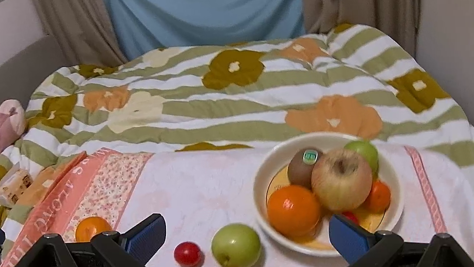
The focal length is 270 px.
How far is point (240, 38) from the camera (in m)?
1.495
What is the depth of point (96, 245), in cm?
7.8
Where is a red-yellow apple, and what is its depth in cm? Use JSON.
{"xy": [342, 180], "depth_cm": 27.8}
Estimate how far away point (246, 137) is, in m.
0.762
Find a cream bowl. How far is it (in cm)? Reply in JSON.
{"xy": [396, 198], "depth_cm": 29.6}
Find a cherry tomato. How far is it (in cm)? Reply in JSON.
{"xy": [188, 254], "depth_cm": 29.9}
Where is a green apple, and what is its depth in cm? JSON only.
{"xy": [236, 246], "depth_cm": 27.4}
